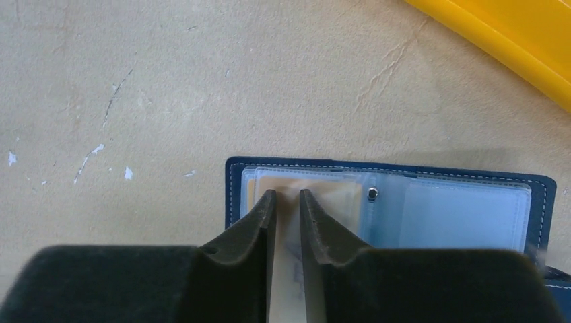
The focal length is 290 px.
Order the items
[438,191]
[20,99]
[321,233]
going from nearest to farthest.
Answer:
[321,233] < [438,191] < [20,99]

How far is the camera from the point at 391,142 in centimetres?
15.3

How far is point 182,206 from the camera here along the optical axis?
0.17 m

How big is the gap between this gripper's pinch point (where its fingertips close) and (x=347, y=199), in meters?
0.03

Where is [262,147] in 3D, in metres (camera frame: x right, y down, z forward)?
(-0.016, -0.010, 0.158)

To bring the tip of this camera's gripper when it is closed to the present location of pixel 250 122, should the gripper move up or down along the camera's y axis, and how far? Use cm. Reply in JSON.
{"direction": "up", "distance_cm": 3.9}

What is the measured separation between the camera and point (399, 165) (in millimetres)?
154

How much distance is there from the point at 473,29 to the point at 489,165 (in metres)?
0.07

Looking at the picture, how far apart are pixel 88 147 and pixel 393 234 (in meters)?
0.17

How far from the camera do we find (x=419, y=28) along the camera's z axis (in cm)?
14.2

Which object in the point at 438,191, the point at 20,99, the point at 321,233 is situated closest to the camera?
the point at 321,233

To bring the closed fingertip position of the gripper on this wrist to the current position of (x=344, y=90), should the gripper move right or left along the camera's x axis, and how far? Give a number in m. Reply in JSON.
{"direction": "right", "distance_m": 0.029}

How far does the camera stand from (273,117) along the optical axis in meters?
0.15

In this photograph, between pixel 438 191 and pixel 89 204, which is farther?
pixel 89 204

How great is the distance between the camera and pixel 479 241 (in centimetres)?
13.8

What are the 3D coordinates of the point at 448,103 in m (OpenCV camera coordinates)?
(0.080, -0.032, 0.148)

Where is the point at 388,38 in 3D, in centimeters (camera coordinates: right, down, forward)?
(4.9, -6.4, 14.4)

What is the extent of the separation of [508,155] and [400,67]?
0.07 metres

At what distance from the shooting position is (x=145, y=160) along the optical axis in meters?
0.17

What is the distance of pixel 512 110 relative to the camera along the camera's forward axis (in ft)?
0.48

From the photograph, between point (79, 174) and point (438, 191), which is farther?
point (79, 174)

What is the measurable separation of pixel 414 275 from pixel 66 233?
0.21 metres

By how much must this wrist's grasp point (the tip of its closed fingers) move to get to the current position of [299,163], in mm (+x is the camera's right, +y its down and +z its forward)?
(6, -17, 9)

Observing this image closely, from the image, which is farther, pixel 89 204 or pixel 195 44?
pixel 89 204

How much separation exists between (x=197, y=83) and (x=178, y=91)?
0.01 metres

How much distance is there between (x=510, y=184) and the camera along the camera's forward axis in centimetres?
14.3

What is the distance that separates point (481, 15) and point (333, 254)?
10.5 cm
